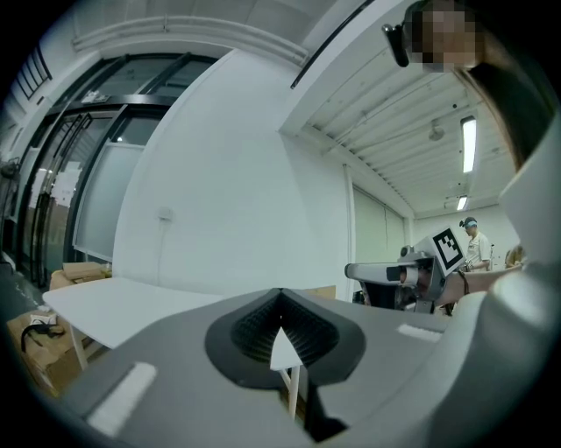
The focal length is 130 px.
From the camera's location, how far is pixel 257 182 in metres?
1.135

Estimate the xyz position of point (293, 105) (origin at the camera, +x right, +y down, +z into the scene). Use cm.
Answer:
(13.1, -120.2, 107.5)

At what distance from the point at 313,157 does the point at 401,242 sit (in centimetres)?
362.4

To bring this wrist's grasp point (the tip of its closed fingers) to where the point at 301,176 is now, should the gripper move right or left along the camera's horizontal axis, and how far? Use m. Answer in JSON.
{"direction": "right", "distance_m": 0.229}

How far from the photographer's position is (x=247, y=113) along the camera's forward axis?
3.951ft

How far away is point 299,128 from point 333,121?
538 mm

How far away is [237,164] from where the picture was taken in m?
1.076

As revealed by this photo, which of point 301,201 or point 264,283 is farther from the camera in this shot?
point 301,201

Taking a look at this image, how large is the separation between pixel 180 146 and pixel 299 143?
1282 millimetres

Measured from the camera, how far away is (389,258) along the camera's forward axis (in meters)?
2.462

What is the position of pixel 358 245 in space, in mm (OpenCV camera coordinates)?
(1234, 349, 1913)

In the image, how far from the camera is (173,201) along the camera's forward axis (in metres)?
0.805

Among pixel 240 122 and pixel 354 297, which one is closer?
pixel 240 122

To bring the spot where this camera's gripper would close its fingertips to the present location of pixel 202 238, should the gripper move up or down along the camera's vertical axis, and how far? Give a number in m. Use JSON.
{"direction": "down", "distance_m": 0.054}

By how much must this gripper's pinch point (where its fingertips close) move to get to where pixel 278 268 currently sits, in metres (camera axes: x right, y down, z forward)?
(-0.025, 0.331, 0.990)

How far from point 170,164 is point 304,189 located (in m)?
1.260

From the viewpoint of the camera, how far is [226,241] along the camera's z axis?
94.6cm

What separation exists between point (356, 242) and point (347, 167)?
1.183 meters

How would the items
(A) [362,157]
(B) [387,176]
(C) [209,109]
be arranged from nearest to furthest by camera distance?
(C) [209,109], (A) [362,157], (B) [387,176]

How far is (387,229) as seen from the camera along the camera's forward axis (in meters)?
2.594

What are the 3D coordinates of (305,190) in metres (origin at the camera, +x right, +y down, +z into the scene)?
(0.269, -0.357, 1.377)

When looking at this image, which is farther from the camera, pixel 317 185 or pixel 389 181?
pixel 389 181

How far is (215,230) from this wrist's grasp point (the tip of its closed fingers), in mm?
947

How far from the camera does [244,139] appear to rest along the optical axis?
1.144m

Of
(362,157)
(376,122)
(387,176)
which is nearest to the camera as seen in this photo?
(376,122)

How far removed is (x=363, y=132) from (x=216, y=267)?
231.6 centimetres

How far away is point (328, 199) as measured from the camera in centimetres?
152.7
